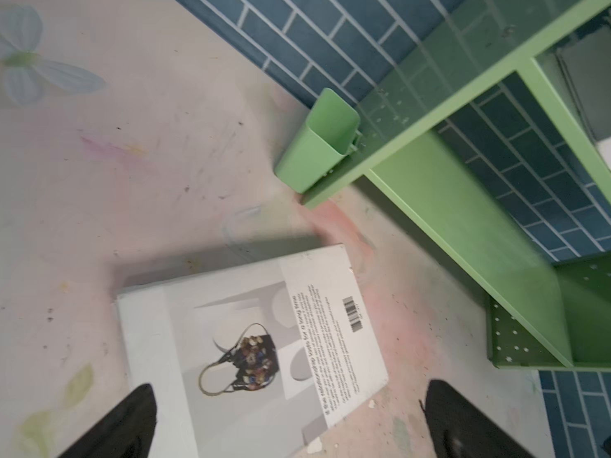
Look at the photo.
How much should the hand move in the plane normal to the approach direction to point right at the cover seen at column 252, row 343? left by 3.4 centimeters, down by 12.2 centimeters
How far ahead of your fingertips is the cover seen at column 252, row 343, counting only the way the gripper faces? roughly 13.5 centimeters
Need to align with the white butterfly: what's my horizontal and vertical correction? left by 27.9 centimeters, up by 14.2 centimeters
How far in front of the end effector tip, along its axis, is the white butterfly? roughly 29.5 centimeters
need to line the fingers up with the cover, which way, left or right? left
